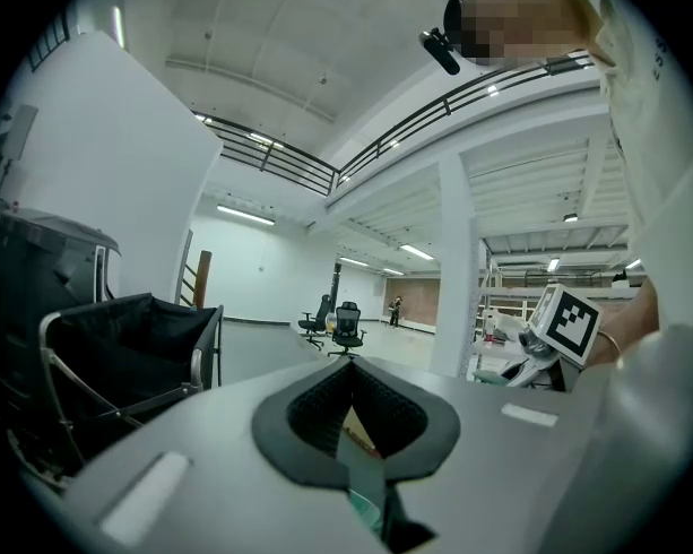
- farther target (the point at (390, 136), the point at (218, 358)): the point at (390, 136)
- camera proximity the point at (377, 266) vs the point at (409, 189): the point at (409, 189)
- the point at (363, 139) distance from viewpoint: 4.07 metres
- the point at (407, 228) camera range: 3.60 metres
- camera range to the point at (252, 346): 2.29 metres
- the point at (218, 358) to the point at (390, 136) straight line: 3.81 metres
